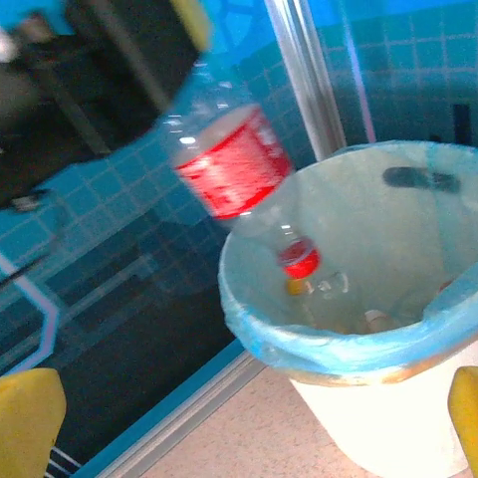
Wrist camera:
the red label at pixel (244, 168) len ... 0.061 meters
width of the red label at pixel (244, 168) ... 0.043 meters
closer to camera (the red label at pixel (244, 168) vs the bin at pixel (425, 223)) ... The red label
